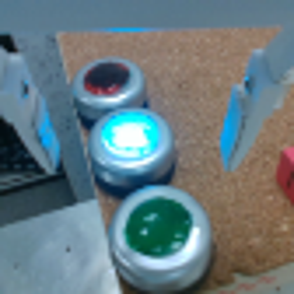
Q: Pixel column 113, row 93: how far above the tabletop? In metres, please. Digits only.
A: 0.039
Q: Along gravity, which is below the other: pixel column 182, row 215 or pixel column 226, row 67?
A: pixel column 226, row 67
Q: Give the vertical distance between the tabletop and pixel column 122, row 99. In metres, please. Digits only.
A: 0.035
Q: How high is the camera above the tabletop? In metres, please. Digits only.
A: 0.249
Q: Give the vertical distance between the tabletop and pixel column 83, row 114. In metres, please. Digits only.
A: 0.020
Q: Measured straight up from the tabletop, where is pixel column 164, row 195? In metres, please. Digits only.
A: 0.037
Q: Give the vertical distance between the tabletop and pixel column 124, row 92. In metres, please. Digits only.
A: 0.038
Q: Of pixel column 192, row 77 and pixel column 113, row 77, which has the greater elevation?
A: pixel column 113, row 77
